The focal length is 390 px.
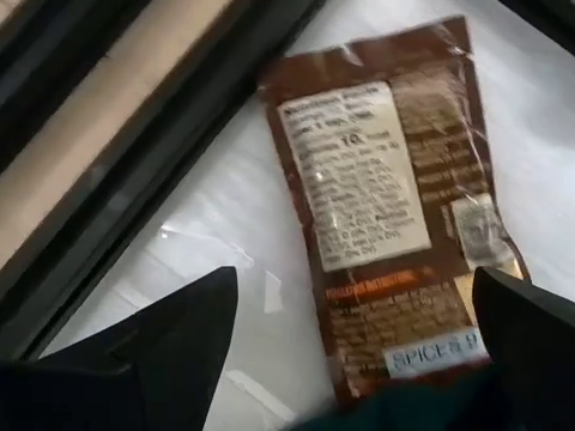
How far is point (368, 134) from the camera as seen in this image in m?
0.137

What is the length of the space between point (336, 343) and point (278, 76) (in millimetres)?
99

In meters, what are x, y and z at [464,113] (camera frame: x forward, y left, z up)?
(0.134, -0.063, 0.037)

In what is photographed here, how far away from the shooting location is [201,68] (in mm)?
140

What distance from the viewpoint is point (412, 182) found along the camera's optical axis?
0.133m

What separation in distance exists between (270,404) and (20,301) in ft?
0.301

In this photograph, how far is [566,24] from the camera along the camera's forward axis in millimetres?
137

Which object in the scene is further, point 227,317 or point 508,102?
point 508,102

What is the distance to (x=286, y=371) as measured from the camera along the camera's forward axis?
139mm

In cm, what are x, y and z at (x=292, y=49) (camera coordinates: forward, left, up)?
(15.0, -0.2, 6.4)

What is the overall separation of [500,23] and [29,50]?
176 millimetres

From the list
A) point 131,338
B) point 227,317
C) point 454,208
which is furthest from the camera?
point 454,208

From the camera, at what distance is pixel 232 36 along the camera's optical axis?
141 mm

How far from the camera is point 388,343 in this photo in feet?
0.421

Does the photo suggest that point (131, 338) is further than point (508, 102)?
No

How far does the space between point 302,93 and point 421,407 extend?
0.386 ft

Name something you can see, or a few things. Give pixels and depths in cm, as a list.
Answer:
- spice packet (387, 216): 13.3 cm

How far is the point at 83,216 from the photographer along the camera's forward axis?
13.7 centimetres
